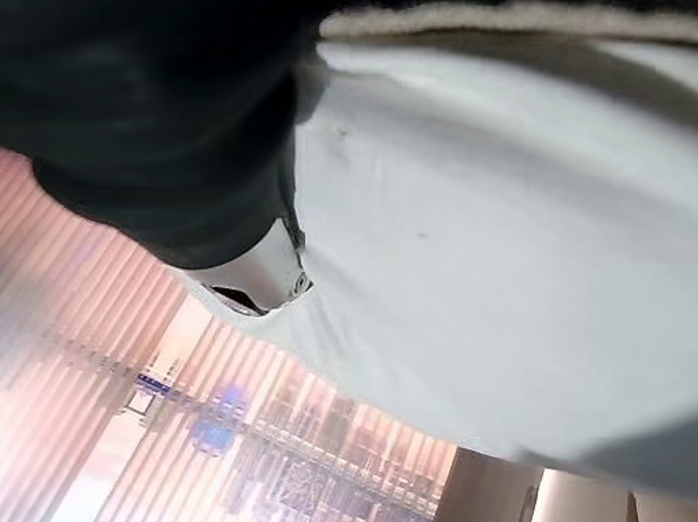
Input: How far away does the surface at x=39, y=365 sit from the point where this was shot (centimetres)? Roughly is fine. Leave out the unit.
Output: 116
Input: If I'm looking through this camera, how far away is the surface at x=308, y=502 (centimetres)? Roughly is fine. Leave out the unit.
Output: 118
Input: If I drew a straight line from the surface at x=308, y=502 to the surface at x=39, y=365, how long would it be (centimetres)? Roughly is fine. Leave out the unit.
Output: 83
Input: Quick check: how far is the surface at x=47, y=386 from the surface at x=375, y=489 (centimetres)? Roughly is fine. Leave out the unit.
Output: 95
Input: Compute the depth of the surface at x=279, y=386 in camera coordinates. I need it in centimetres. Roughly is fine. Leave out the unit.
Output: 124
Input: The surface at x=40, y=513 is how far from the camera (centimetres)? Roughly is fine. Leave out the unit.
Output: 109
Input: How far from the camera would you say the surface at x=158, y=459 is (centimetres)? Roughly is fine. Leave out the unit.
Output: 115
